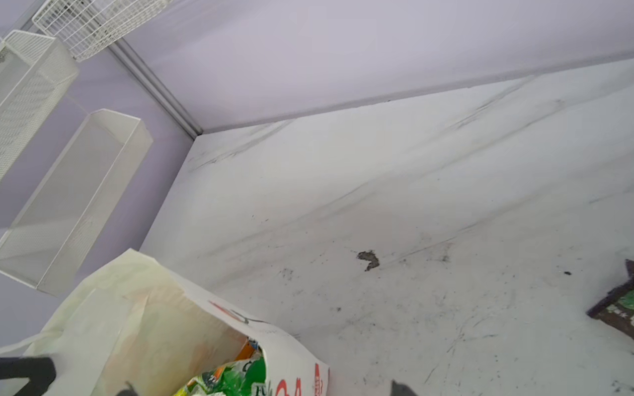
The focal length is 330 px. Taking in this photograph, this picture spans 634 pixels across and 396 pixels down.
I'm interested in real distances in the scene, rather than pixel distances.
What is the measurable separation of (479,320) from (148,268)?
1.074 ft

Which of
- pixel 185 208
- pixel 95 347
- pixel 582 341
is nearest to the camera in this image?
pixel 95 347

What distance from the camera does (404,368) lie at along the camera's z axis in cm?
37.1

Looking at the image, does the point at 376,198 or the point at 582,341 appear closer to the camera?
the point at 582,341

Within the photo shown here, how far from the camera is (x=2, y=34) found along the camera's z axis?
504 mm

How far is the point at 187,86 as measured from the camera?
2.482 ft

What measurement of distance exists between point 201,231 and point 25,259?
313mm

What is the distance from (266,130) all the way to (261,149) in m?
0.050

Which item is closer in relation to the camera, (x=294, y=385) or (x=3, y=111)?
(x=294, y=385)

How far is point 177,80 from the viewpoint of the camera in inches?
29.42

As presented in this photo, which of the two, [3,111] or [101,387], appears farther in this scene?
[3,111]

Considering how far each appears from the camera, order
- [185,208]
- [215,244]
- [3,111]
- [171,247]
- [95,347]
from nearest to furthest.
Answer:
[95,347] → [3,111] → [215,244] → [171,247] → [185,208]

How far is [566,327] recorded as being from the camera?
13.53 inches

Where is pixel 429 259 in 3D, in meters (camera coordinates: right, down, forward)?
(0.128, 0.070, 0.426)

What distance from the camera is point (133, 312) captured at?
234 mm

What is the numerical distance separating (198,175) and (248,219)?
0.733 feet

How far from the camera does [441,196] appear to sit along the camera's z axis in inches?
18.27

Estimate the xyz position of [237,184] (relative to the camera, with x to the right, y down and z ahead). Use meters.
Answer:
(-0.165, -0.025, 0.662)

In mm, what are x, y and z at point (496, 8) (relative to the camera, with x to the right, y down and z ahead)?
(218, -222, 476)

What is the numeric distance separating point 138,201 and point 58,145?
0.197 meters

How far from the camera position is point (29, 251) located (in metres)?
0.518

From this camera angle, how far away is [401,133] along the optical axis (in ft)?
1.802

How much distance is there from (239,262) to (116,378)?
1.043 feet
